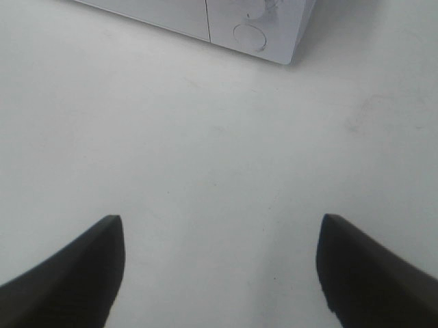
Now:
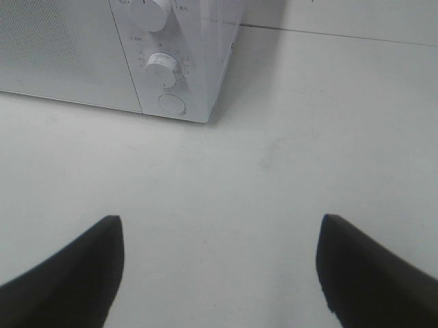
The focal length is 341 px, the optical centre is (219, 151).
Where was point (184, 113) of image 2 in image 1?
[262, 49]
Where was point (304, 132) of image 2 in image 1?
[408, 91]
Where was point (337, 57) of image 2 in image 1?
out of view
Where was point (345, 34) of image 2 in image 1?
out of view
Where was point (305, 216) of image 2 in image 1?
[393, 199]
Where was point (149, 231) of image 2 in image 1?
[208, 188]
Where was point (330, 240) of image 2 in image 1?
on the gripper
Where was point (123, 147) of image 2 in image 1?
[184, 82]
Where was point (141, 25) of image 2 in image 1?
out of view
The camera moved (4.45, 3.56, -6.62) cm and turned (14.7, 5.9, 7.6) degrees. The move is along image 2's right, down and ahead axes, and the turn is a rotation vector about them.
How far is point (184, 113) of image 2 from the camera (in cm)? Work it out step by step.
In image 1: (262, 49)
Lens distortion: small
Without the rotation = (262, 49) rotated by (-14.7, -5.9, -7.6) degrees = (218, 137)
Parallax in x = 218 - 184 = 34 px
Pixels from centre = 218 - 219 = -1 px
Depth = (focal length × move right - pixels from centre × move ahead) / parallax = (341 × 4.45 - (-1) × (-6.62)) / 34 = (1517.45 - 6.62) / 34 = 1510.83 / 34 = 44.4 cm
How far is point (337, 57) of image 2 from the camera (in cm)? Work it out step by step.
In image 1: out of view, so can't triangulate
Estimated depth ≈ 55.5 cm
